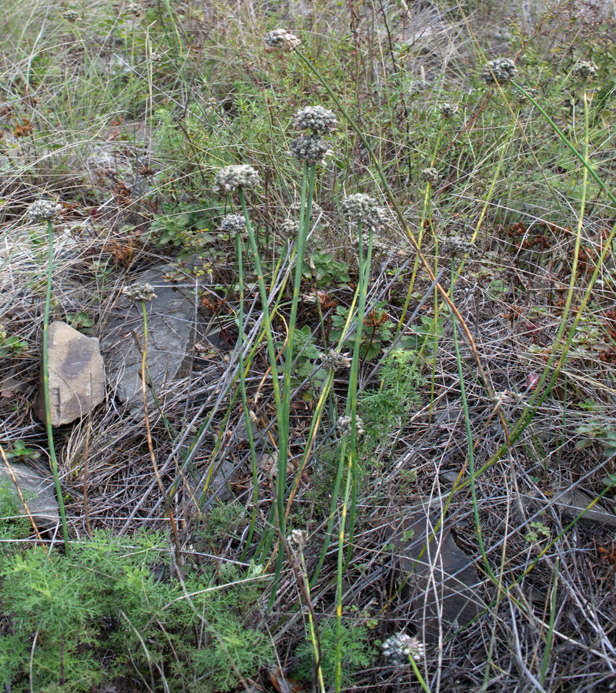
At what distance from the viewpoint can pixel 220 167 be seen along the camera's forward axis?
2938mm

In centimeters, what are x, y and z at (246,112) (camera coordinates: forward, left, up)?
(324, 38, 144)

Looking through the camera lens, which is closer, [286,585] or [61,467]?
[286,585]

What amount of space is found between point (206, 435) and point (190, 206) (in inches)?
61.6

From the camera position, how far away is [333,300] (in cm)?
273

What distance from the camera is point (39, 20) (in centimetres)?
459

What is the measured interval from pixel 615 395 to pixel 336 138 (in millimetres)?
1926

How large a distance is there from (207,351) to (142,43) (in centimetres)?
333

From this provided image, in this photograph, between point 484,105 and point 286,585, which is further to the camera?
point 484,105

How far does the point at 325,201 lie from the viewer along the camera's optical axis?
3055 millimetres

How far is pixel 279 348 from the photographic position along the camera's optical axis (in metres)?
2.45

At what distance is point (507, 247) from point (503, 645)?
2.17 meters

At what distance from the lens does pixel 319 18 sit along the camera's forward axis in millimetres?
3908

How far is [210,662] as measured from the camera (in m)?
1.40

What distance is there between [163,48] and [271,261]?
2.86 meters

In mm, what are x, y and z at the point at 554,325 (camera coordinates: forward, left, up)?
(2473, -1158, 99)

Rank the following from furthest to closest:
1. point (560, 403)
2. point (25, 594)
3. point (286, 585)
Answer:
point (560, 403)
point (286, 585)
point (25, 594)

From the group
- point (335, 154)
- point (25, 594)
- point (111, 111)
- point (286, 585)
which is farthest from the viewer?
point (111, 111)

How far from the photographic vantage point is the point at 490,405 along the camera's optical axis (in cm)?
232

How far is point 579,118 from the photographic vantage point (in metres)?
3.46

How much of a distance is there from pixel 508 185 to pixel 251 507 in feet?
7.71

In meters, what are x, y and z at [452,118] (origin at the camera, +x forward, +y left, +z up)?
(3.32, -0.91, 1.43)

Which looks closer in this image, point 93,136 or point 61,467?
point 61,467
